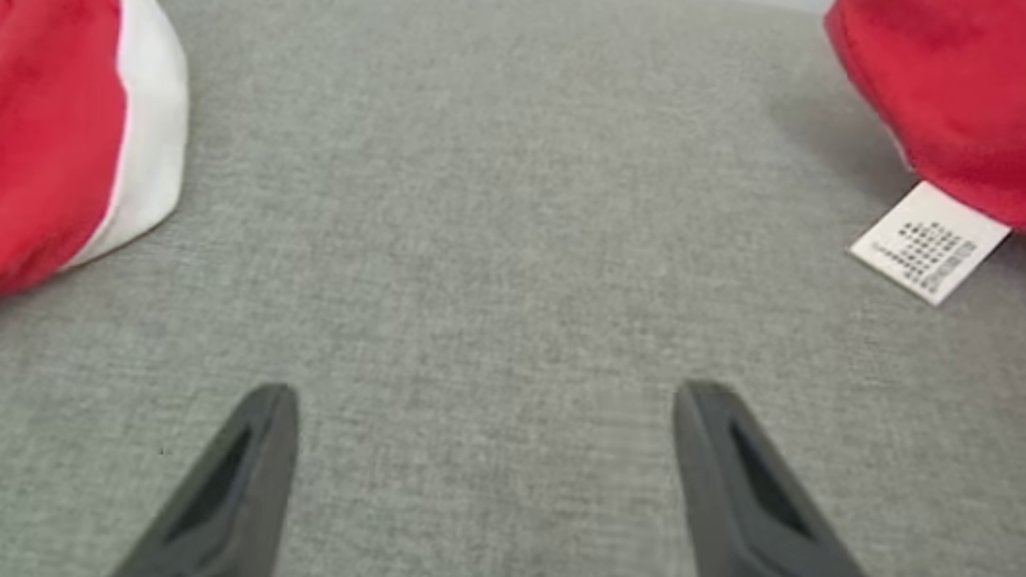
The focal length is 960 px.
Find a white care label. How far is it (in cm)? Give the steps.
Pixel: (927, 241)
Edge pixels: (896, 206), (966, 276)
Apparent size = sqrt((966 - 896)**2 + (276 - 206)**2) = 99 px
Real size ~ 2.4 cm
Distance from the camera = focal length * real size / apparent size = 960 * 2.4 / 99 = 23.3 cm
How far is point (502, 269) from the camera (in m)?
0.21
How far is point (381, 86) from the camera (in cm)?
27.1
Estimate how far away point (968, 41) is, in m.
0.24
